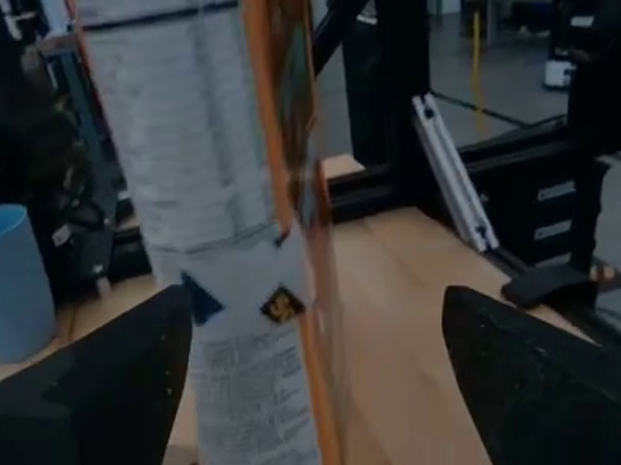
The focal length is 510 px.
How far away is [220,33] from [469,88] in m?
3.94

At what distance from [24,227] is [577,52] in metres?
0.56

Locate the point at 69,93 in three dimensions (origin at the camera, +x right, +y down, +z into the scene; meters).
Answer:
(-1.134, -0.656, 2.320)

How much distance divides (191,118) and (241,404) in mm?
89

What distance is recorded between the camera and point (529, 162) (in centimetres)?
53.7

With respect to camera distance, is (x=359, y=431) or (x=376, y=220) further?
(x=376, y=220)

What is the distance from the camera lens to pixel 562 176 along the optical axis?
551 millimetres

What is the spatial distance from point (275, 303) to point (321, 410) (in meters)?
0.05

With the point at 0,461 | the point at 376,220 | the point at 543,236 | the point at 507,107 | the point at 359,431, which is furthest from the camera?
the point at 507,107

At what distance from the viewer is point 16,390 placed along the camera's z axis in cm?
6.1

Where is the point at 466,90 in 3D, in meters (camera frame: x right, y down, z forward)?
(1.124, -1.034, 3.740)

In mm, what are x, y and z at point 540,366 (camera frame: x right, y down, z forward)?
(34, 20, 77)

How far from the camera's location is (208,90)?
119 millimetres

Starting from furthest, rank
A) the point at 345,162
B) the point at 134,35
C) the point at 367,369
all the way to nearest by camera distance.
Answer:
the point at 345,162
the point at 367,369
the point at 134,35

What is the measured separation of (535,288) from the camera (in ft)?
1.18

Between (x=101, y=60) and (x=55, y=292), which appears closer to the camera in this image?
(x=101, y=60)

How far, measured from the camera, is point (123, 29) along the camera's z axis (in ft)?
0.36

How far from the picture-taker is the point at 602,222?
207.1 cm

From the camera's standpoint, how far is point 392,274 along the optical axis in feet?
1.37

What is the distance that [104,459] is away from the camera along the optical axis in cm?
6.4

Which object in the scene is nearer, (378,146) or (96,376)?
(96,376)

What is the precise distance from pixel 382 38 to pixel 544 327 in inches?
16.06

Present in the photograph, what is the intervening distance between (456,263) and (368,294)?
8.1 centimetres
